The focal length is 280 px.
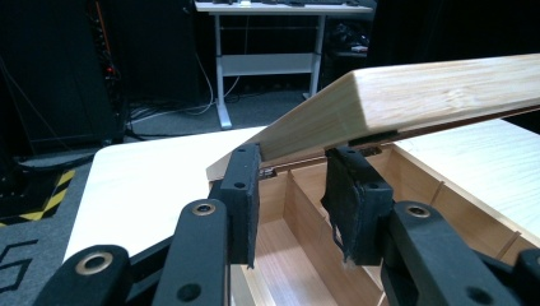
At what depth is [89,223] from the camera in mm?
309

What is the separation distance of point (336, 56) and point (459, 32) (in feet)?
3.063

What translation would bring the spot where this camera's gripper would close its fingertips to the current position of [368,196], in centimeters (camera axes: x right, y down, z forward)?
(1.7, 0.4, -3.9)

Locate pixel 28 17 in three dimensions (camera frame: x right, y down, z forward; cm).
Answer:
(-102.4, -57.6, 116.6)

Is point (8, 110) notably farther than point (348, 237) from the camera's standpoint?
Yes

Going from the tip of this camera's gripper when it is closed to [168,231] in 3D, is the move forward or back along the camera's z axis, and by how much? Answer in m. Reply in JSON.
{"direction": "forward", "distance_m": 0.193}

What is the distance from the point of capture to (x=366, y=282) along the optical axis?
20.0 cm

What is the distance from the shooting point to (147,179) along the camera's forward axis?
383mm

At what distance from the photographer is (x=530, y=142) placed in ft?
1.697

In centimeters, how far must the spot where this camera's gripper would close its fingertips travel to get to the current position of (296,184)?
16.2

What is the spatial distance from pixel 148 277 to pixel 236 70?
207.0 centimetres

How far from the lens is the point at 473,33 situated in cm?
128.4

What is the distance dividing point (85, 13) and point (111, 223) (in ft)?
4.415

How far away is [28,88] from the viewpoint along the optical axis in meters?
1.290

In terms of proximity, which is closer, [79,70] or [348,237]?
[348,237]

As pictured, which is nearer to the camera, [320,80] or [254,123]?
[254,123]

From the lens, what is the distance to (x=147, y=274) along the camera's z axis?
64mm

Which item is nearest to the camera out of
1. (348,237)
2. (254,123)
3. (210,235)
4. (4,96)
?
(210,235)

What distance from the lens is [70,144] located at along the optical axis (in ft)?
4.860

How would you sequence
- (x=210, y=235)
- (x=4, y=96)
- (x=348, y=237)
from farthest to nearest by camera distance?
1. (x=4, y=96)
2. (x=348, y=237)
3. (x=210, y=235)

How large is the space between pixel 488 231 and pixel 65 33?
161.7 cm

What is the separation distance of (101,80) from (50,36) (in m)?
0.260

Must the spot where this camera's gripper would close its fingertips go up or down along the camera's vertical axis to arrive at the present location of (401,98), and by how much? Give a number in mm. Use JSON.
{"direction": "up", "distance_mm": 19}

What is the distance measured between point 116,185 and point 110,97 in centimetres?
136.2

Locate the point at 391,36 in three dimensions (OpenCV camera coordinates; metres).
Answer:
(0.708, -0.681, 1.602)

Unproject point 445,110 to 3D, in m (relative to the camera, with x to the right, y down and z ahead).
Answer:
(0.040, -0.010, 0.062)

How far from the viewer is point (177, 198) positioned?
352 mm
